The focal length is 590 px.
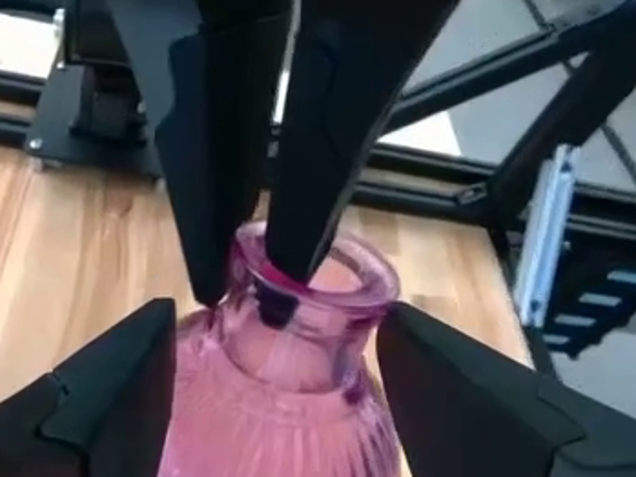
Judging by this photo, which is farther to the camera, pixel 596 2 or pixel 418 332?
pixel 596 2

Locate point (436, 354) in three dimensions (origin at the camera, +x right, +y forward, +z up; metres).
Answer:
(0.016, 0.086, -0.016)

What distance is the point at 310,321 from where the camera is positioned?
0.102 meters

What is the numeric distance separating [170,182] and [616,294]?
669 mm

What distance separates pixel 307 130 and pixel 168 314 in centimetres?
3.9

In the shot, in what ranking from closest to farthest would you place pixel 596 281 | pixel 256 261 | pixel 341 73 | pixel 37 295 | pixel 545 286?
pixel 341 73
pixel 256 261
pixel 37 295
pixel 545 286
pixel 596 281

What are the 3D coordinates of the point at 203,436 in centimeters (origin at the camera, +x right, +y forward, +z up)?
(-2.1, 10.5, -3.6)

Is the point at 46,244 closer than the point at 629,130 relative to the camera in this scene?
Yes

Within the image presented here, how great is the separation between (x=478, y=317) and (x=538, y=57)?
0.693ft

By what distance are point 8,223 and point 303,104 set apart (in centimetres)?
40.5

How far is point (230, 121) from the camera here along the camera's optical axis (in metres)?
0.093

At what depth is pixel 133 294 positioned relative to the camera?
418mm

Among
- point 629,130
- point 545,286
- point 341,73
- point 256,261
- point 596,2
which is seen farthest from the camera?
point 629,130

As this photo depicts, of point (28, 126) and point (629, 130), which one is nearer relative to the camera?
point (28, 126)

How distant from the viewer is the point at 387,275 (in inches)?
4.45

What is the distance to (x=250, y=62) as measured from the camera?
0.302 feet

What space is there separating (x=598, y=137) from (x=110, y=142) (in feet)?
8.169

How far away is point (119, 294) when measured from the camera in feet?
1.357

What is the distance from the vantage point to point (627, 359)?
71.28 inches

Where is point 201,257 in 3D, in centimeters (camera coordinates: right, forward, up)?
(-2.1, 10.4, -0.3)

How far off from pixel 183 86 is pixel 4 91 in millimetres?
475

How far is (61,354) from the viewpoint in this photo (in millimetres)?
370

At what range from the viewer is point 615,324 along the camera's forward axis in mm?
720
